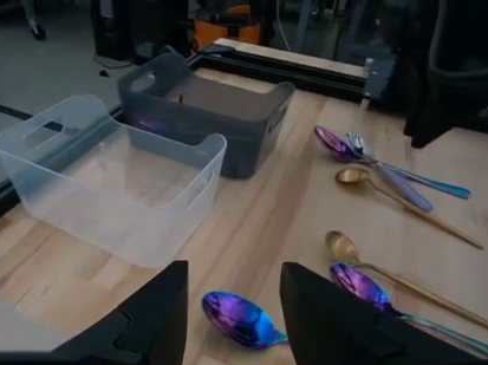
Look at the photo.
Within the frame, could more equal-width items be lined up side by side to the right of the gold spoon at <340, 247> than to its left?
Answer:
No.
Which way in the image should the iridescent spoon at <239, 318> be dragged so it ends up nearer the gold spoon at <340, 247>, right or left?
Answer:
Right.
